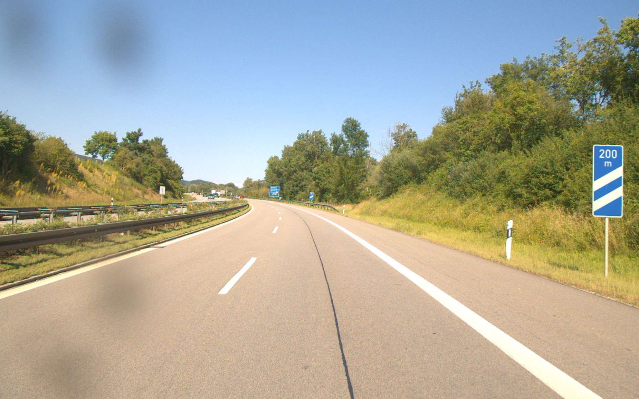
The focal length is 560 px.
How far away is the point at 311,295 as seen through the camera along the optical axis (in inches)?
356

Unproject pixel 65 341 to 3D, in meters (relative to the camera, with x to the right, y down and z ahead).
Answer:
(-2.81, 1.50, 6.21)

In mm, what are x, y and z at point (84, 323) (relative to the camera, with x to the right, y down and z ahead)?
(-2906, 1466, 6930)

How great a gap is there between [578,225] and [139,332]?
51.9 ft

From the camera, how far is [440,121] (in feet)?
205

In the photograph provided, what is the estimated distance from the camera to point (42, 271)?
1122cm

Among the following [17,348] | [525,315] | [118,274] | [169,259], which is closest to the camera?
[17,348]

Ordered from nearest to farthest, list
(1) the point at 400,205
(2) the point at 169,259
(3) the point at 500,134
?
(2) the point at 169,259
(3) the point at 500,134
(1) the point at 400,205

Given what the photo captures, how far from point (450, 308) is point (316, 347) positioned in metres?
2.89

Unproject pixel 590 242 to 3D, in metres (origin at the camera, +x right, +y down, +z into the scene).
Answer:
(8.38, 1.27, 17.19)

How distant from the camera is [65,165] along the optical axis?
65102 mm

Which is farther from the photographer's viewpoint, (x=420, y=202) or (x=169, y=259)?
(x=420, y=202)

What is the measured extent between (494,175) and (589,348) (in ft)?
91.0

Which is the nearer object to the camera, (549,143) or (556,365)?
(556,365)

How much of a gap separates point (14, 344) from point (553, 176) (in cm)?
2253

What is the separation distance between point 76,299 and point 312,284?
392cm

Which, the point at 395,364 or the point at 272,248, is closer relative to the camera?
the point at 395,364

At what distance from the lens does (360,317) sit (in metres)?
7.37

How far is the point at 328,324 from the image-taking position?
22.4 feet

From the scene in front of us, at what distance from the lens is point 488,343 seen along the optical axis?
6.06 m

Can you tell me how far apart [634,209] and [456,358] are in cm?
1333

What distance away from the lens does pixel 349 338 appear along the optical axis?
6.19 m

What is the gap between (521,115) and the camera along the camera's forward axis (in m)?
36.3
